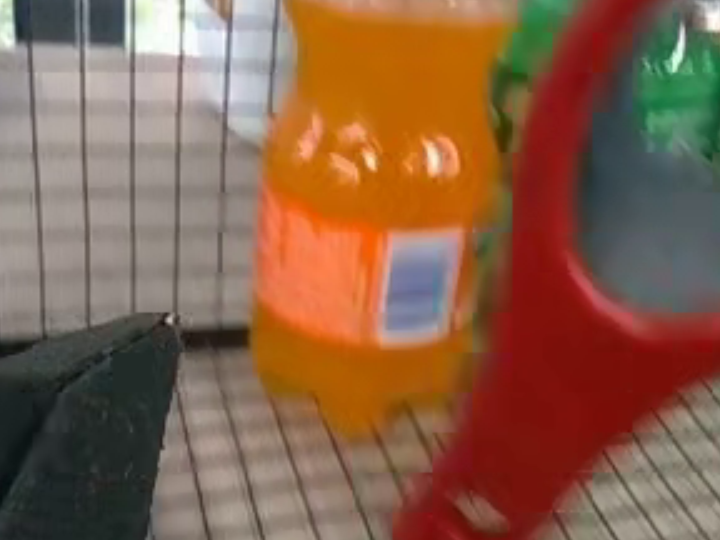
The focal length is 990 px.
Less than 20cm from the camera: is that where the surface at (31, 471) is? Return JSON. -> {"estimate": true}
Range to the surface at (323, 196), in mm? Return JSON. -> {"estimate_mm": 258}
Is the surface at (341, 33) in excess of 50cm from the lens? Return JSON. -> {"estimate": false}
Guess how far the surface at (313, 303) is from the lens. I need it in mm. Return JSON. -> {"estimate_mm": 270}
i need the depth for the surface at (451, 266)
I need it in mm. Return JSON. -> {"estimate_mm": 263}
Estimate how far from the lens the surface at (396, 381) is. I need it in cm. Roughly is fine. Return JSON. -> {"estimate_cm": 28}
